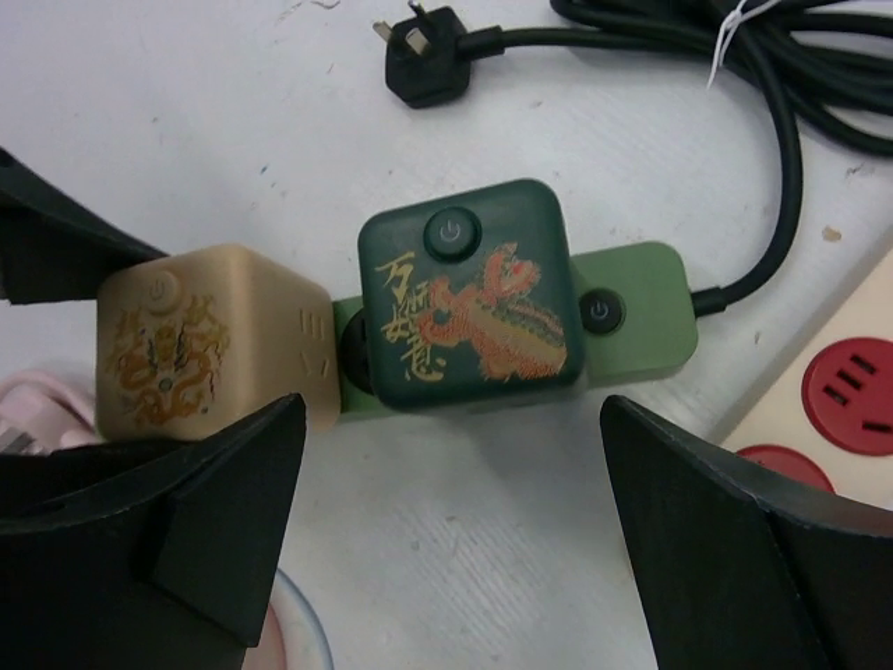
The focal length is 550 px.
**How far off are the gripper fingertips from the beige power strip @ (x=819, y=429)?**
~11.6 cm.

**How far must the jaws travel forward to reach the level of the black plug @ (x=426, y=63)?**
~15.9 cm.

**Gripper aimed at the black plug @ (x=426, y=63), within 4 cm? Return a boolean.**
True

